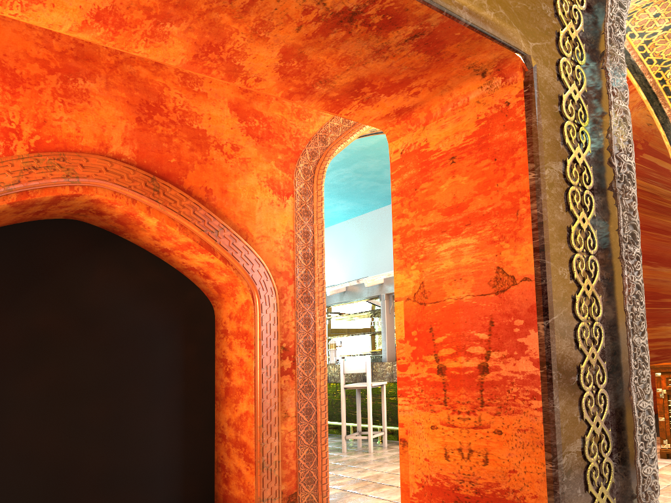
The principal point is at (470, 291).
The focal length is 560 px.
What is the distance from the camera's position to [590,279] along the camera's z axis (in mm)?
2867

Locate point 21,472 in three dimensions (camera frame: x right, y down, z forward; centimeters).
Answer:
(-340, 138, 426)

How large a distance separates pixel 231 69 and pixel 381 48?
2.39 ft

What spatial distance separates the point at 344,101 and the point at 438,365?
154 cm

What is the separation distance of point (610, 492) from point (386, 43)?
2403 mm

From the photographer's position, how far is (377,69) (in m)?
2.72

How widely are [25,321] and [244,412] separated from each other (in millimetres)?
1808

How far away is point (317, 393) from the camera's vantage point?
5.18 metres

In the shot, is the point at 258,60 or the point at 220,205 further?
the point at 220,205

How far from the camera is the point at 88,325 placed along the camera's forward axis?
4670 mm

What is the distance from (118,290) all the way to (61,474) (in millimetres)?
1532

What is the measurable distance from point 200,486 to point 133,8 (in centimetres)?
434

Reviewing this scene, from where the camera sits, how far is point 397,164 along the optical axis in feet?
11.1

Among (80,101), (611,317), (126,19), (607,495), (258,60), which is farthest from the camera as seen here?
(80,101)

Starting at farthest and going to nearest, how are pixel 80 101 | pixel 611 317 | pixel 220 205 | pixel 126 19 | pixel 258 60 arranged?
pixel 220 205
pixel 80 101
pixel 611 317
pixel 258 60
pixel 126 19

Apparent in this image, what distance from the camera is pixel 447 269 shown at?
3036 mm

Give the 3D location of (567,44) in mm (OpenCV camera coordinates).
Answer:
(494, -1308, 2951)

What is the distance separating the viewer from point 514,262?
8.90 feet

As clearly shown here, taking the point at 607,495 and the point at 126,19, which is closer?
the point at 126,19

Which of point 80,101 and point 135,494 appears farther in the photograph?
point 135,494

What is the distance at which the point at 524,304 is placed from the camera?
8.72 feet

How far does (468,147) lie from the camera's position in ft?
9.73

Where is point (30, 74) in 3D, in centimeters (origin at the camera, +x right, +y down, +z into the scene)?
(-310, -151, 390)
